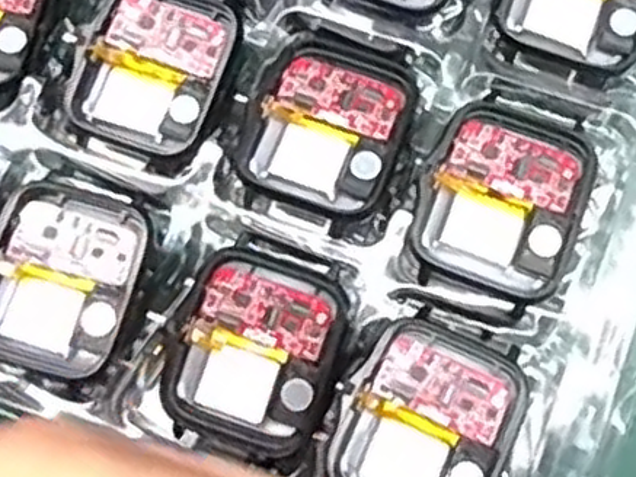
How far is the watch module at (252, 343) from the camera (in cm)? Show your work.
Edges: (293, 267), (221, 442)
Actual span ≈ 4.4 cm
Span in pixels = √((293 − 221)² + (442 − 267)²) = 189 px
Focal length ≈ 950 px
Distance = focal length × actual span ÷ span in pixels = 950 × 4.4 ÷ 189 = 22.1 cm
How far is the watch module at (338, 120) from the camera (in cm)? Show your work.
Edges: (353, 52), (297, 204)
Actual span ≈ 4.0 cm
Span in pixels = √((353 − 297)² + (204 − 52)²) = 162 px
Distance = focal length × actual span ÷ span in pixels = 950 × 4.0 ÷ 162 = 23.5 cm
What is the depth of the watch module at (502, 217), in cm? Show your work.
Edges: (529, 120), (468, 284)
Actual span ≈ 4.2 cm
Span in pixels = √((529 − 468)² + (284 − 120)²) = 175 px
Distance = focal length × actual span ÷ span in pixels = 950 × 4.2 ÷ 175 = 22.8 cm
